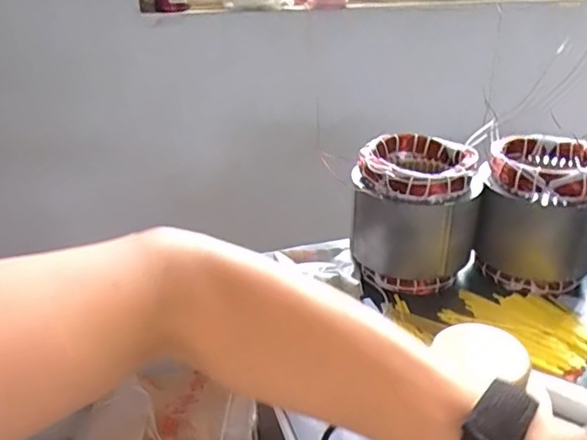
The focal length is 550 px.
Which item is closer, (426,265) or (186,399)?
(426,265)

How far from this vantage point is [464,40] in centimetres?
123.7

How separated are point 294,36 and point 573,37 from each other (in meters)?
0.657

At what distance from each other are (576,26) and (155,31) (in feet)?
3.097

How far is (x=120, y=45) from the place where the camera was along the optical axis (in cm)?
108.4

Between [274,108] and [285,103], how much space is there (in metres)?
0.030

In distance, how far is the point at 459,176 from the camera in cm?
62.2

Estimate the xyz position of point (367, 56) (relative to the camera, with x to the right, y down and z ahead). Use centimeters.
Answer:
(17.4, -38.3, 129.2)

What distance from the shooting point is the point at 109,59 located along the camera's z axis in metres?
1.126

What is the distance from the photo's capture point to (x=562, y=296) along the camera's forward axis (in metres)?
0.667

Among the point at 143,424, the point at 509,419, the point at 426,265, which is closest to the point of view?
the point at 509,419

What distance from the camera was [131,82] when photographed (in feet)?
4.051

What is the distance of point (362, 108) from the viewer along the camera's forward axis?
4.842 ft

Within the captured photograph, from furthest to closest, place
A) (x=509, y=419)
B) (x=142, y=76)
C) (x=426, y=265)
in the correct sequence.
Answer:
(x=142, y=76) > (x=426, y=265) > (x=509, y=419)

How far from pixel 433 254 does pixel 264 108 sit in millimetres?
888

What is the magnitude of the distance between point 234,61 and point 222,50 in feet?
0.212

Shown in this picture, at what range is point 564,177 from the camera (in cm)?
60.5

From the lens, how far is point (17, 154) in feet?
4.691

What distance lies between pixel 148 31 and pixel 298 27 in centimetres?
30.8

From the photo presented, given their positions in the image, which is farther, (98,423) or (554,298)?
(98,423)

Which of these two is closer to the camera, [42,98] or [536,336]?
[536,336]

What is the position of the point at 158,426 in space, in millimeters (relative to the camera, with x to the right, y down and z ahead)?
(-256, 393, 1067)

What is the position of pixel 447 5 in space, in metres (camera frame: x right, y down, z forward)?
(0.325, -0.453, 1.157)
